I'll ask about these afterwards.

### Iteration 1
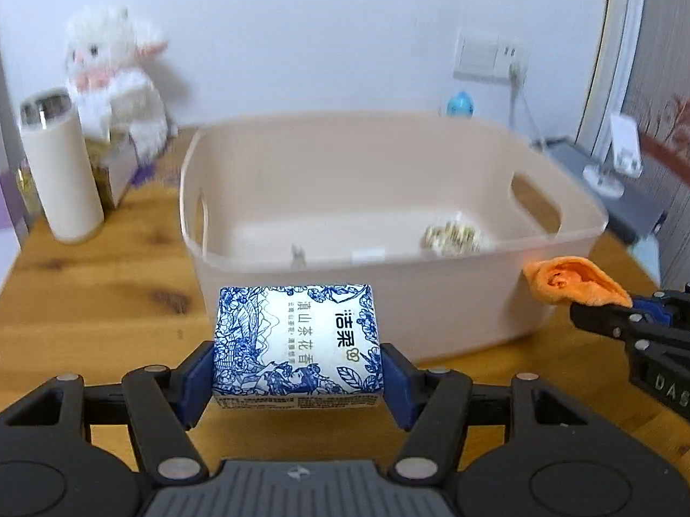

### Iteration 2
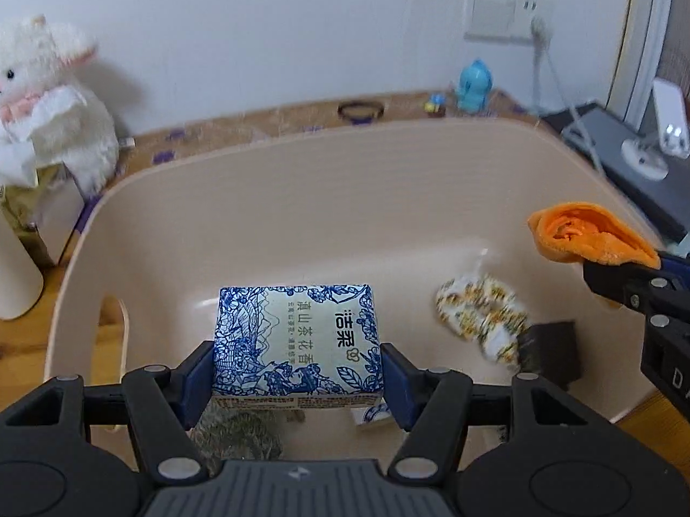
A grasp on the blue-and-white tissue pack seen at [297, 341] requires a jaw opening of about 6.0 cm.
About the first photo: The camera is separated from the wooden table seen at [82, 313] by 31.2 cm.
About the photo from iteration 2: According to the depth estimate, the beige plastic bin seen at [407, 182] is 26.3 cm from the camera.
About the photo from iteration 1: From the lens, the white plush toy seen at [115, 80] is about 45.0 cm away.
